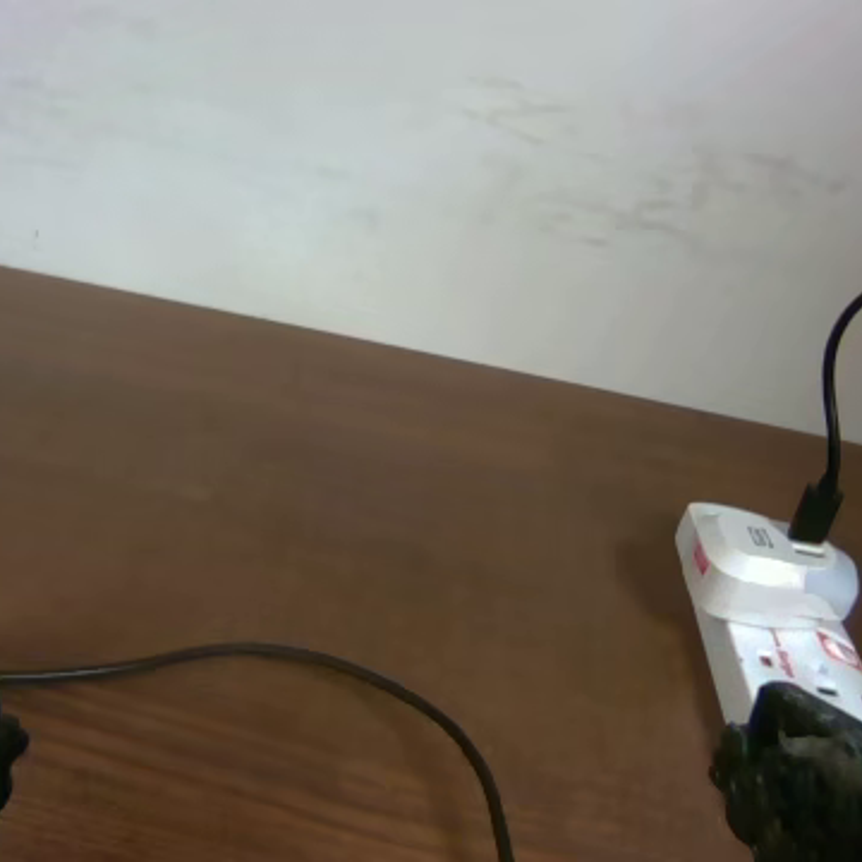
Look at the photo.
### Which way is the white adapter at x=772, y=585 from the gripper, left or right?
right

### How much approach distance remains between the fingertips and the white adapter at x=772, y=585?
21.2 centimeters

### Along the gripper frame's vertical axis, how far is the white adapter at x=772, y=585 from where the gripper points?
13.4 centimeters down

